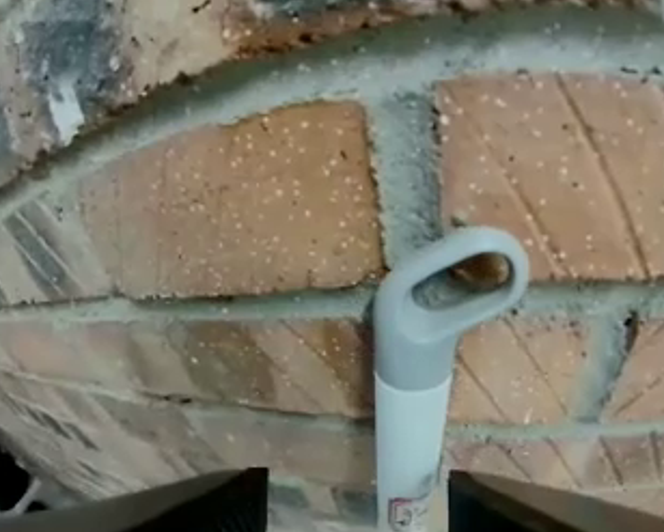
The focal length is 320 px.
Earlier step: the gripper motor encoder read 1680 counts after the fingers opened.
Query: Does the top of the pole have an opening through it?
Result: Yes, there is an oval opening through its top.
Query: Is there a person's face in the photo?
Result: No, there isn't.
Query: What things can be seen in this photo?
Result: A brick wall, a pole with a looped grip, and dark gripper fingers.
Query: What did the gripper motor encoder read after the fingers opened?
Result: The encoder read 1680 counts.
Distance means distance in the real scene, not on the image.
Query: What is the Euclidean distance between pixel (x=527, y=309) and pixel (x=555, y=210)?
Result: 2.8 centimeters
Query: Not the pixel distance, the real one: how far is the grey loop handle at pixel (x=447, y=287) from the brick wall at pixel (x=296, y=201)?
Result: 4.6 centimeters
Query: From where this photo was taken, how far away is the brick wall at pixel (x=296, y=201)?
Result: 8.2 centimeters
